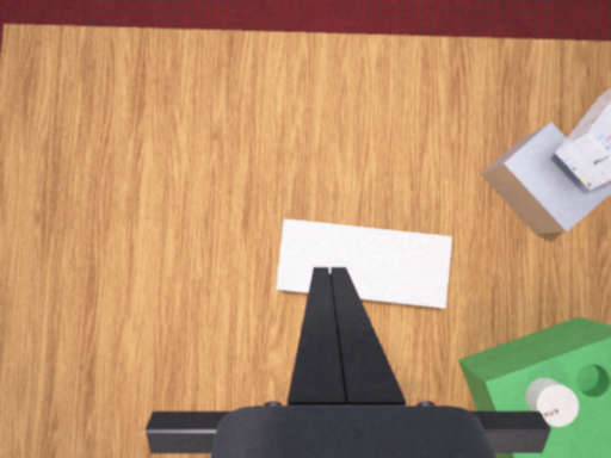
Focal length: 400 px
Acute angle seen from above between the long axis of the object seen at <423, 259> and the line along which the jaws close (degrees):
6 degrees
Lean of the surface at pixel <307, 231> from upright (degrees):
90 degrees
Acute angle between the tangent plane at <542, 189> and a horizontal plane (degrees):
0 degrees
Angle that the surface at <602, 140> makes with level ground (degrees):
29 degrees
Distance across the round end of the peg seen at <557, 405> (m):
0.034 metres
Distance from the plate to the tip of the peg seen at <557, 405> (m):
0.019 metres
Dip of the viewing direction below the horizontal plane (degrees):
87 degrees
